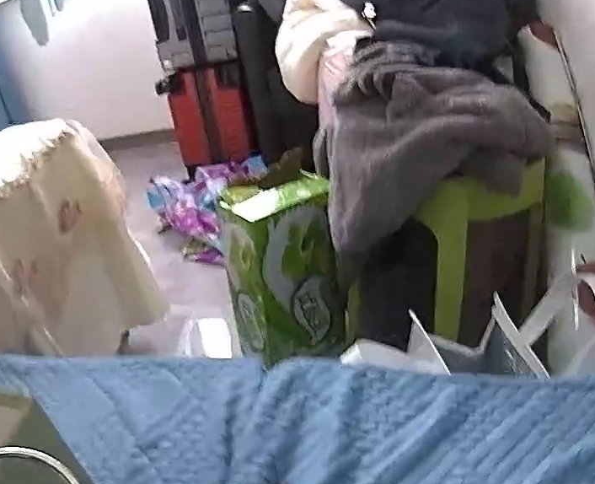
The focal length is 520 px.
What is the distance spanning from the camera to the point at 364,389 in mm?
394

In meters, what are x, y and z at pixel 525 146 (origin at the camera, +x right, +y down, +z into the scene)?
(0.289, -0.134, 0.612)

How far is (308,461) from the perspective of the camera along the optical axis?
13.34 inches

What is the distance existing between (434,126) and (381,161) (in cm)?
9.0

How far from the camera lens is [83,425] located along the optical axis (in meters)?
0.389

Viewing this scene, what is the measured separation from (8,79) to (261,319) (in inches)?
84.68

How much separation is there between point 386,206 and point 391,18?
415mm

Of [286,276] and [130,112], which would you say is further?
[130,112]

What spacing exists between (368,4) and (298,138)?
2.125 feet

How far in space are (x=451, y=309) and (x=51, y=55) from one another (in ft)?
7.442

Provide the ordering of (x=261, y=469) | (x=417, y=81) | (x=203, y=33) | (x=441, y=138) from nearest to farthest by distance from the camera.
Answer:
(x=261, y=469)
(x=441, y=138)
(x=417, y=81)
(x=203, y=33)

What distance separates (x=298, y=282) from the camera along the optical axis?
924 millimetres

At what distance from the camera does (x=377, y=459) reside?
33.8 centimetres

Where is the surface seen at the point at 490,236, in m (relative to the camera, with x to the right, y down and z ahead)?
(0.277, -0.018, 0.713)

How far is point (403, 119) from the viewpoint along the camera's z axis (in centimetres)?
67.1

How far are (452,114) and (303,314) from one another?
488 millimetres

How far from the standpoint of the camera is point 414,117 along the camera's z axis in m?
0.656

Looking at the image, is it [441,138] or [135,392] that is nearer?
[135,392]

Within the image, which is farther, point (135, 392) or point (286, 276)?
point (286, 276)

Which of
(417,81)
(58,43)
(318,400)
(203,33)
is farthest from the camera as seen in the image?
(58,43)

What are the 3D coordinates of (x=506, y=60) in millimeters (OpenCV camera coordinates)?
(356, -327, 802)

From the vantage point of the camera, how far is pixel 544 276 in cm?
75.1

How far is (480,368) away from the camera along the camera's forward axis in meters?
0.628
